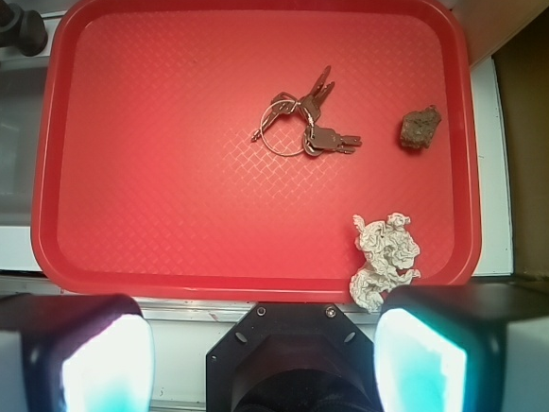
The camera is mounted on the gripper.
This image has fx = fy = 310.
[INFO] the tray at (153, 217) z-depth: 0.28 m.
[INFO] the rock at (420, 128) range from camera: 0.28 m.
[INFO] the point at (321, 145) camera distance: 0.29 m.
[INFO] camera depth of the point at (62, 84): 0.28 m.
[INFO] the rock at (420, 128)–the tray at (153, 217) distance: 0.26 m.
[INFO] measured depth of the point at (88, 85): 0.29 m.
